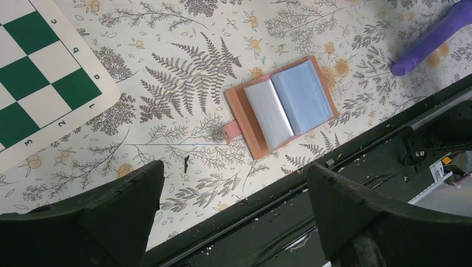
How far does the TCP still need to travel forward to reach the level of the chessboard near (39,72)? Measure in mm.
142
remaining TCP advance to the open card holder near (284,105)? Measure in mm.
176
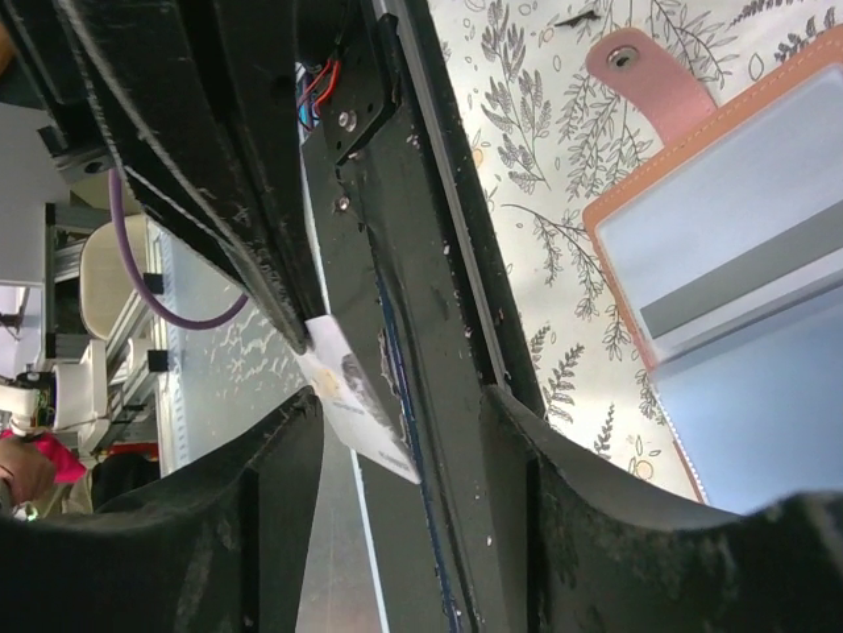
How far does the TCP still need to travel forward to reach the level of the held card near (361,396)? Measure in mm.
11
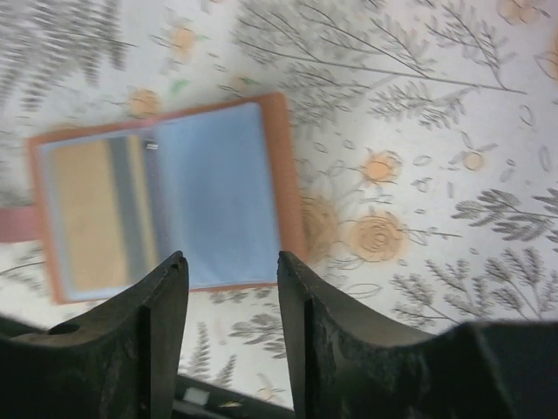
How far does the TCP still need to travel forward to reach the level of the holder near (157,197)? Measure in mm.
63
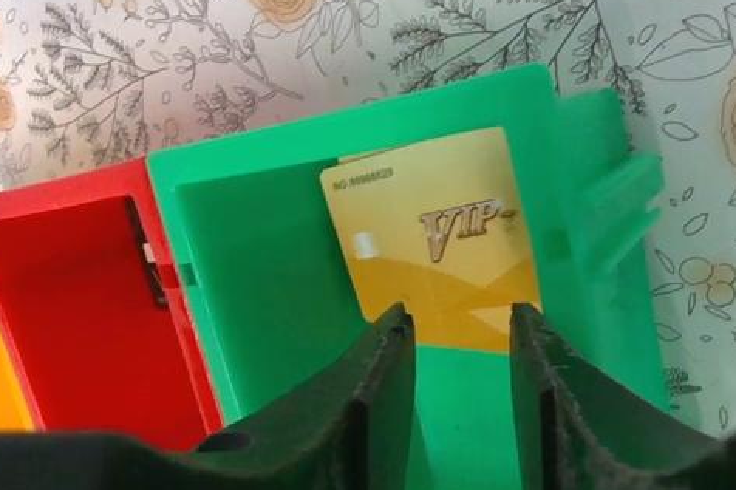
How far does the TCP still need to travel forward to reach the level of the gold VIP card near (436,234)? Measure in mm.
49
